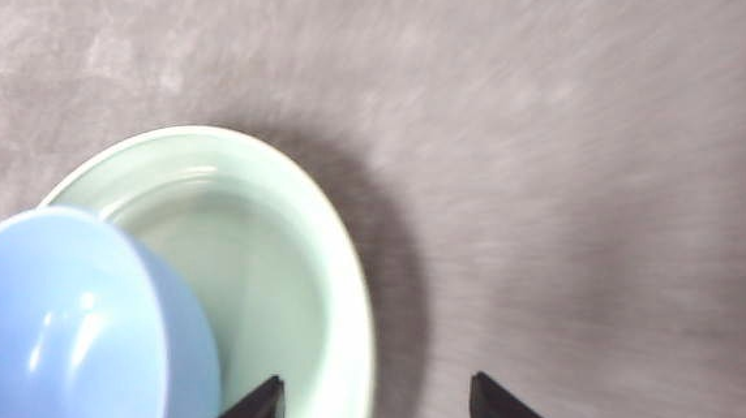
(1) The blue bowl located at (58,360) doesn't move. Which way, right or left, does the green plate located at (339,296) need to travel in the image to reach it?
Solution: left
(2) in the photo, does the green plate located at (339,296) have to go down or up to get to the blue bowl located at (58,360)?
Solution: down
